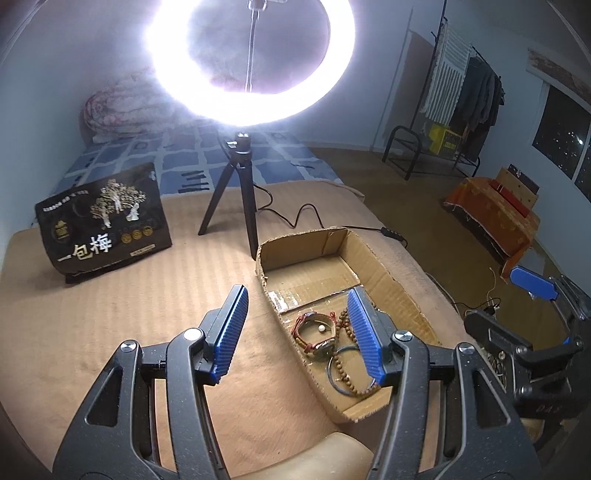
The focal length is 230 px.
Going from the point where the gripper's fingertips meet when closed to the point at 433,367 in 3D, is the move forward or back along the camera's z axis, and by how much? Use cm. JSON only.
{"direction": "back", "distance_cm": 7.0}

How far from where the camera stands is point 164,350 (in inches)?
2.75

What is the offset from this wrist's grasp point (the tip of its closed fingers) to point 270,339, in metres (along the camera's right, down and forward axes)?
(-0.033, 0.107, 0.146)

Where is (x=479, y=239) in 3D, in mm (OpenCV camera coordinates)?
(1289, 50, 1210)

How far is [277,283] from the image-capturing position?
340 mm

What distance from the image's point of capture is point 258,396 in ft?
0.702

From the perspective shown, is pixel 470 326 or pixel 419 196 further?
pixel 419 196

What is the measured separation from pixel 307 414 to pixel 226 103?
0.395 meters

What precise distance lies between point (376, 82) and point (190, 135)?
162.7cm

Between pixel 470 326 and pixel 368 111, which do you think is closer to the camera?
pixel 470 326

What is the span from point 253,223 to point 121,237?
0.225m

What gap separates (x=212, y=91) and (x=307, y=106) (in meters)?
0.129

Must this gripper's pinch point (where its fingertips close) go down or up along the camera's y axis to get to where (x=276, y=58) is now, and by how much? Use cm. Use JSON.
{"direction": "up", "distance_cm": 25.6}

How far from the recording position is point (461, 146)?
1766mm

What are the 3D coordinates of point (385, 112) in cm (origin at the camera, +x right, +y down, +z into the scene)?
(84.5, -112.6, 180.2)

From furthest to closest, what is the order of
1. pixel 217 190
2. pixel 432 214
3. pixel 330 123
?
pixel 330 123
pixel 432 214
pixel 217 190

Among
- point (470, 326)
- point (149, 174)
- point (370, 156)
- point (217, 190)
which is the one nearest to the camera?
point (470, 326)

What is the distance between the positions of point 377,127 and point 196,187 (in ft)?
6.277

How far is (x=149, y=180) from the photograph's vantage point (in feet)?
0.954

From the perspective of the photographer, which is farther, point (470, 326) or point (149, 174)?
point (149, 174)

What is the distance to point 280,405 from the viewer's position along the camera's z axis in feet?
0.688

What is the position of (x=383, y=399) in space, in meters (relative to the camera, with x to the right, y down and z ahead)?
(0.098, 0.188, 0.191)

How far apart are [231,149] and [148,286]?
9.73 inches

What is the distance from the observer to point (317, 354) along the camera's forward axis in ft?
0.861

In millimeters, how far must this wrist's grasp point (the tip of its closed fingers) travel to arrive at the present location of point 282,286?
214

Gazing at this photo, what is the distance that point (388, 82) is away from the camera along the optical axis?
158.3 cm

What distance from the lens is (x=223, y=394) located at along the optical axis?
20.7 cm
